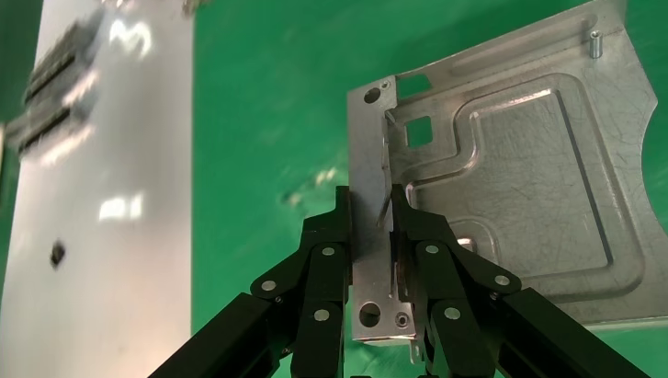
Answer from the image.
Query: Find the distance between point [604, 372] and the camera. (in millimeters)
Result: Along the camera's viewing axis, point [604, 372] is 77 mm out.
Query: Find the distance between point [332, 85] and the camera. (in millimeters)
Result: Along the camera's viewing axis, point [332, 85] is 264 mm out.
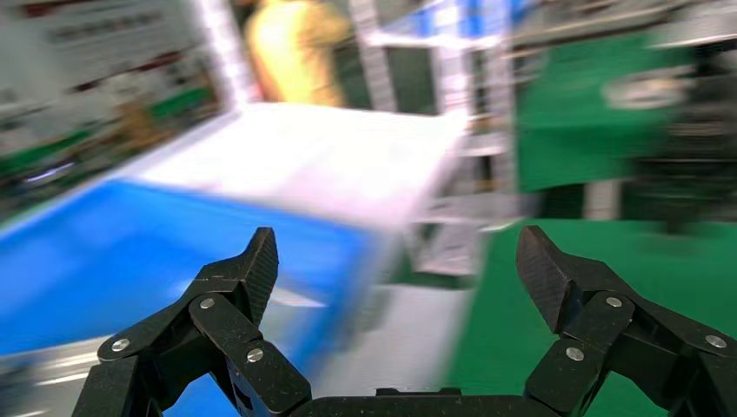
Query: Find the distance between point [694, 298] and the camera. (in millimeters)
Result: Along the camera's viewing axis, point [694, 298] is 546 mm out.
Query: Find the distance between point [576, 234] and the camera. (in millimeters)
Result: Along the camera's viewing axis, point [576, 234] is 718 mm out.
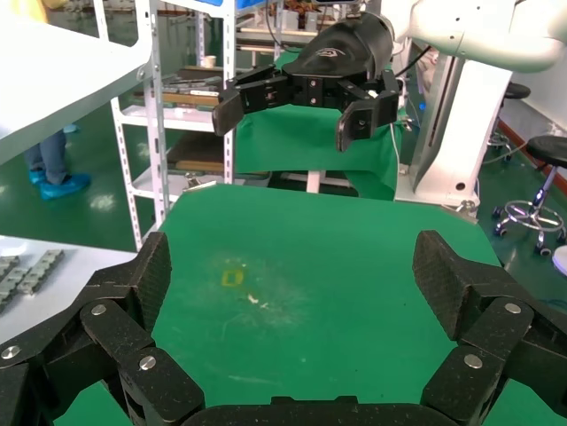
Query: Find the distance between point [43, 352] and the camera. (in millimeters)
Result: Along the camera's viewing axis, point [43, 352] is 90 mm out.
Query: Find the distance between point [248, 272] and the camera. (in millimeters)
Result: Along the camera's viewing axis, point [248, 272] is 599 mm out.
